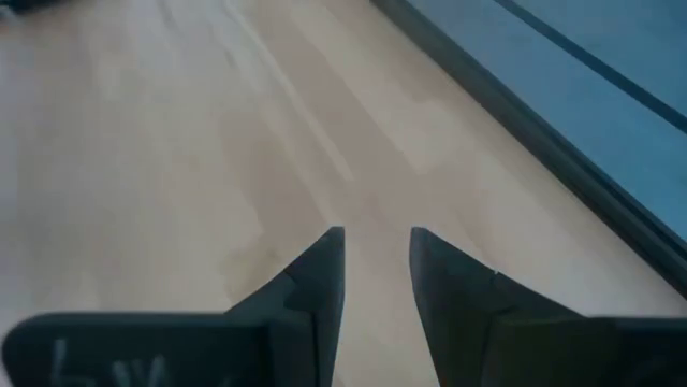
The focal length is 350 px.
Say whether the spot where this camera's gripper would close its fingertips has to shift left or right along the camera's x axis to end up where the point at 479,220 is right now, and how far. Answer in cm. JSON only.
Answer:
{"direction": "right", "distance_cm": 9.8}

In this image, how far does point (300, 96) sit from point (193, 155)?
0.119m

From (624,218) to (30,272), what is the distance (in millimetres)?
463

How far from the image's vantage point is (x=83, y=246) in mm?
285

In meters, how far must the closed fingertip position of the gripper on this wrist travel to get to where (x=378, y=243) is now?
0.166

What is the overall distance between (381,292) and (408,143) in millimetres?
137

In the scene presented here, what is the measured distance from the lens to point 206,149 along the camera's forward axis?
1.077 ft

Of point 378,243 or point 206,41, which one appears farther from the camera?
point 206,41

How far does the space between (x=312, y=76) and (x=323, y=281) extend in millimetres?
329

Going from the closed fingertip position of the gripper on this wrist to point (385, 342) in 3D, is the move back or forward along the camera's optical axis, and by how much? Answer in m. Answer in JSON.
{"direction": "forward", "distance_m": 0.128}

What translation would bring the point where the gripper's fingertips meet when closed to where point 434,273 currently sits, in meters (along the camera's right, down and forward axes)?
(0.012, 0.001, -0.024)

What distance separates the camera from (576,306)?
23.9 centimetres

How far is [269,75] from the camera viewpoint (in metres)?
0.372

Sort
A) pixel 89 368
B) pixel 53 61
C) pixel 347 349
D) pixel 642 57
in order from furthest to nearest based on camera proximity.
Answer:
pixel 642 57, pixel 53 61, pixel 347 349, pixel 89 368

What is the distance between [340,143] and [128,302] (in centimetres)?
21.4

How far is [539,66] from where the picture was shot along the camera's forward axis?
1470 millimetres

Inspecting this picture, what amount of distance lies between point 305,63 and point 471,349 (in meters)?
0.359

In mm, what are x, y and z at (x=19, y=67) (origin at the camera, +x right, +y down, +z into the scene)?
(-379, -147, 405)

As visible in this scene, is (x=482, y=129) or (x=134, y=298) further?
(x=482, y=129)

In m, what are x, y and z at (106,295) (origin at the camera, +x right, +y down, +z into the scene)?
(-0.181, 0.078, 0.264)

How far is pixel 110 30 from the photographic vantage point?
0.430 metres

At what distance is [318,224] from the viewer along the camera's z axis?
0.931 feet

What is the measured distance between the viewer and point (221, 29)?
417 millimetres

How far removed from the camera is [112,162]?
0.328 m

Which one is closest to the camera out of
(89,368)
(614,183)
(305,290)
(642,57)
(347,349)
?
(89,368)

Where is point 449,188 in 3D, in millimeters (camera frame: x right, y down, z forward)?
(89, -3, 292)

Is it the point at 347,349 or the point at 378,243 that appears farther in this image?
the point at 378,243
